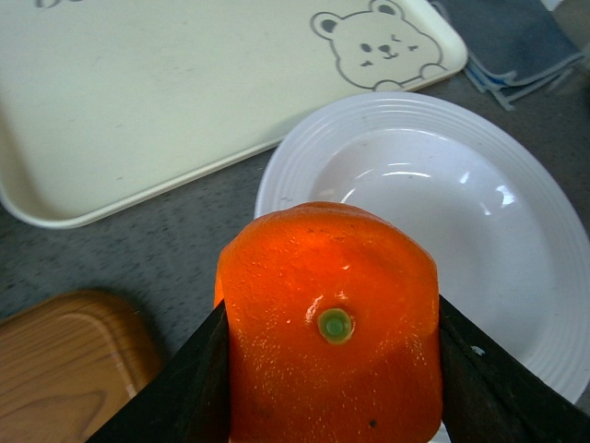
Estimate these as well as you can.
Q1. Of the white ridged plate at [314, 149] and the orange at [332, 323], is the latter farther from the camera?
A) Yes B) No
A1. B

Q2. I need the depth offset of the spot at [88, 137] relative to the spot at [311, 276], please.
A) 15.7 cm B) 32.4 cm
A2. A

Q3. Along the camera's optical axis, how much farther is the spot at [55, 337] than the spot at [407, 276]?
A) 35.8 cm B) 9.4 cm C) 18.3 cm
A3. B

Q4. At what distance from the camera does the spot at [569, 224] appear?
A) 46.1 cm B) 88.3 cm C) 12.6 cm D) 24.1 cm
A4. D

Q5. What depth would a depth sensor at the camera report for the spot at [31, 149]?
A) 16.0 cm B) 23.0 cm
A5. B

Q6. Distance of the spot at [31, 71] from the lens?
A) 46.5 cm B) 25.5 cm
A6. B

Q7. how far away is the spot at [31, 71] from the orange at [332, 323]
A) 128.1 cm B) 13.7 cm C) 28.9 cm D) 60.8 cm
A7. C

